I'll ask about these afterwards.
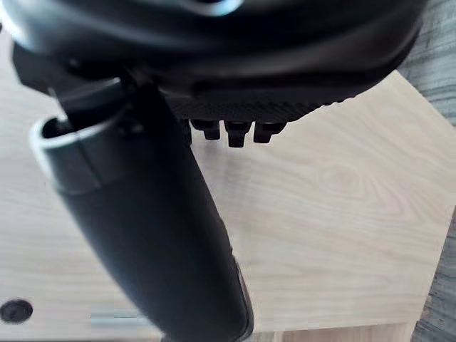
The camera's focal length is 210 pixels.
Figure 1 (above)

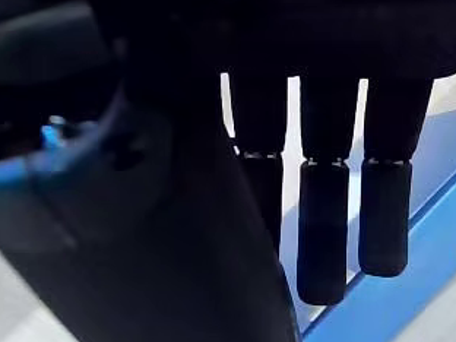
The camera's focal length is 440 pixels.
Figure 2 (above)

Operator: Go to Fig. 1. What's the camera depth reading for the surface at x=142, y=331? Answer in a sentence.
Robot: By my estimate, the surface at x=142, y=331 is 23.2 centimeters from the camera.
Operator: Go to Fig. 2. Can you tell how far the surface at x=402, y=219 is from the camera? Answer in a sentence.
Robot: By my estimate, the surface at x=402, y=219 is 13.0 centimeters from the camera.
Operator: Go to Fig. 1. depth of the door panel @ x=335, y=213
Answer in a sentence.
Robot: Looking through the camera, the door panel @ x=335, y=213 is about 32.0 centimeters away.
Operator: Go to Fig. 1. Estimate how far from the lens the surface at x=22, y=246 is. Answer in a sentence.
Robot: Along the camera's viewing axis, the surface at x=22, y=246 is 17.8 centimeters out.
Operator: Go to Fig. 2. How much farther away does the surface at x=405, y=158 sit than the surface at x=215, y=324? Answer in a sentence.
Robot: The depth of the surface at x=405, y=158 minus the depth of the surface at x=215, y=324 comes out to 6.0 centimeters.
